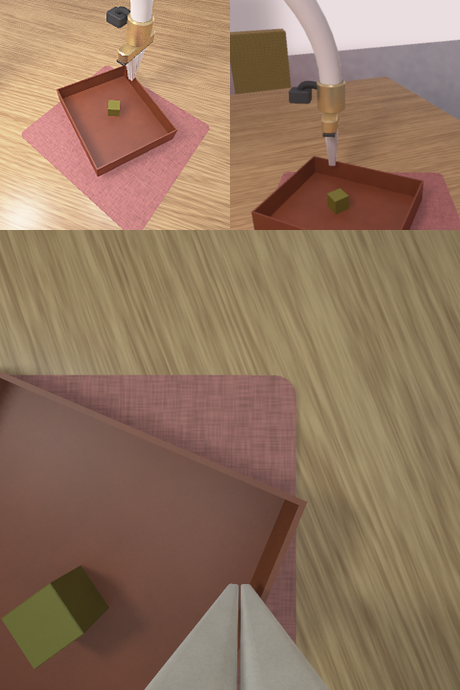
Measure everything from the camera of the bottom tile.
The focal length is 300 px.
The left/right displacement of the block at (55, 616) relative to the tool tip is 8.7 centimeters left.
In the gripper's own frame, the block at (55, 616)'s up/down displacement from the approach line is 1.2 centimeters down.
